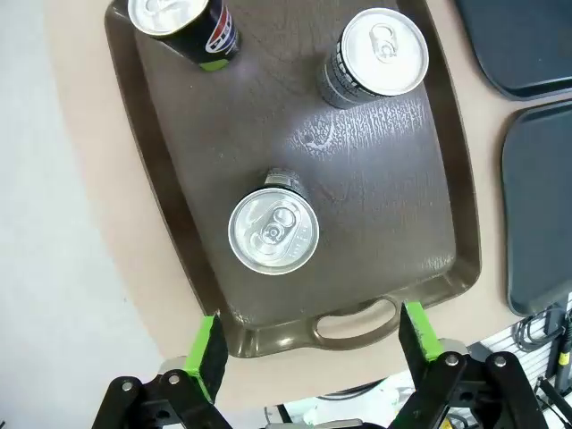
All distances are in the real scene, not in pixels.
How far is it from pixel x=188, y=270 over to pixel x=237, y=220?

0.139 m.

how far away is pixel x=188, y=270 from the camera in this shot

0.292 m.

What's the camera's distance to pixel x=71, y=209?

0.294 m.

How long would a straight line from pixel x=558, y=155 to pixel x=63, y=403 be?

0.818 m.

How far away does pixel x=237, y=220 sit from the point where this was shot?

0.179 m.

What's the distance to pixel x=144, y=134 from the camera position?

0.260 m.

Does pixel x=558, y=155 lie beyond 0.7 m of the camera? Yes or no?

No.

